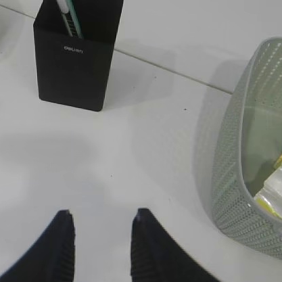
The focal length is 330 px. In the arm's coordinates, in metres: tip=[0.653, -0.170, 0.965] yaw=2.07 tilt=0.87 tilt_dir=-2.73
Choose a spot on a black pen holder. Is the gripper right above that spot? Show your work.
Black pen holder: pixel (78, 57)
Where the gripper would land: (75, 270)
Offset right in the image ≈ -0.004 m
Offset up in the image ≈ 0.185 m
Image right, in the arm's axes = (cos(yaw), sin(yaw)) = (cos(2.07), sin(2.07)) = (-0.479, 0.878)
Image up, in the arm's axes = (-sin(yaw), cos(yaw)) = (-0.878, -0.479)
Move = offset right · image right + offset up · image up = -0.004 · (-0.479, 0.878) + 0.185 · (-0.878, -0.479) = (-0.161, -0.092) m
New position = tip + move = (0.653, -0.170) + (-0.161, -0.092) = (0.492, -0.262) m
Distance to move = √((-0.161)² + (-0.092)²) = 0.185 m
Lined up (within 0.02 m)? 0.185 ≥ 0.02, so no
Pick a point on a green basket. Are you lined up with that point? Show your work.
Green basket: pixel (238, 176)
Where the gripper would land: (75, 270)
Offset right in the image ≈ 0.117 m
Offset up in the image ≈ 0.058 m
Image right, in the arm's axes = (cos(yaw), sin(yaw)) = (cos(2.07), sin(2.07)) = (-0.479, 0.878)
Image up, in the arm's axes = (-sin(yaw), cos(yaw)) = (-0.878, -0.479)
Move = offset right · image right + offset up · image up = 0.117 · (-0.479, 0.878) + 0.058 · (-0.878, -0.479) = (-0.107, 0.075) m
New position = tip + move = (0.653, -0.170) + (-0.107, 0.075) = (0.546, -0.095) m
Distance to move = √((-0.107)² + 0.075²) = 0.131 m
Lined up (within 0.02 m)? 0.131 ≥ 0.02, so no
